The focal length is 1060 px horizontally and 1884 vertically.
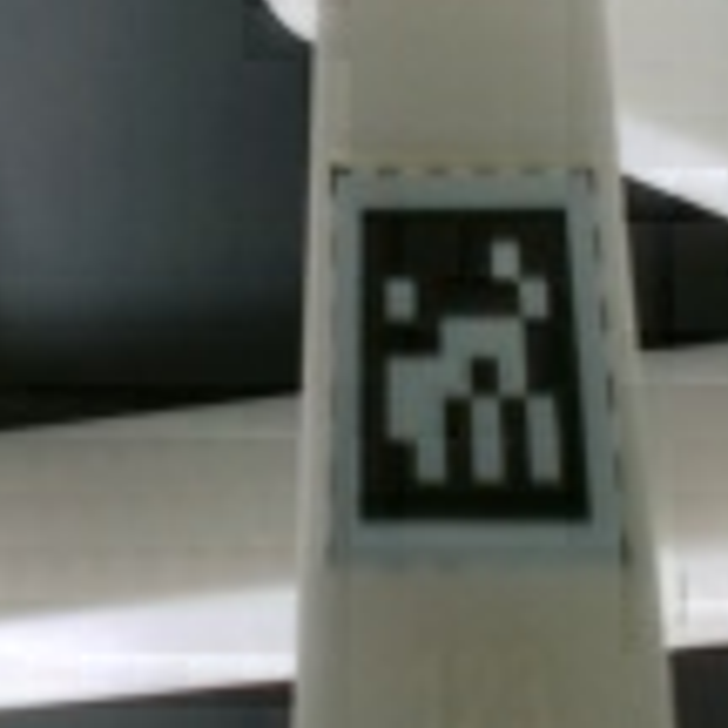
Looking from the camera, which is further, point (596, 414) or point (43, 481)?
point (43, 481)

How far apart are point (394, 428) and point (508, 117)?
0.02 metres

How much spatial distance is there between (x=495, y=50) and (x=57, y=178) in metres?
0.15

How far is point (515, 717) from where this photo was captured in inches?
2.81

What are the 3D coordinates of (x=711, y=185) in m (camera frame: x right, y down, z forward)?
(0.056, -0.016, 0.168)

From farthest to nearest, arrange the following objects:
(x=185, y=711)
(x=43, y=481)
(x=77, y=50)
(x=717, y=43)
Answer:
(x=185, y=711), (x=43, y=481), (x=77, y=50), (x=717, y=43)

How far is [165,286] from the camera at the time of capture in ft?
0.76

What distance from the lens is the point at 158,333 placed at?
0.24 m

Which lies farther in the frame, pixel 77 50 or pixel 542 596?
pixel 77 50

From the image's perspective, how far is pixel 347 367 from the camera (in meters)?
0.08

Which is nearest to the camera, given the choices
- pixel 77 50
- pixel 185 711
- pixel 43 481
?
pixel 77 50

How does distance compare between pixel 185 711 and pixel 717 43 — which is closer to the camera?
pixel 717 43

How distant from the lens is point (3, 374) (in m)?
0.25

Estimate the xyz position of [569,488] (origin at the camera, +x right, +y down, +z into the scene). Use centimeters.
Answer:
(1.5, 0.5, 7.6)

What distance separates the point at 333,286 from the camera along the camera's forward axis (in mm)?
83

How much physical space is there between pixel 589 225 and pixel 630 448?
1.2cm

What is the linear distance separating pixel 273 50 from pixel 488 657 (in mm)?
139

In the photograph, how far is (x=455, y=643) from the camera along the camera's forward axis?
73 mm

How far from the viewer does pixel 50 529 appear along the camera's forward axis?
9.62 inches

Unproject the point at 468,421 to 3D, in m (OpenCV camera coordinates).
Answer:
(0.008, 0.002, 0.078)

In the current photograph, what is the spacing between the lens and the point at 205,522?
23.7 cm

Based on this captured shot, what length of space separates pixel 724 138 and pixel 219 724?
191 millimetres

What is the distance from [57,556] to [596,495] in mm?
187
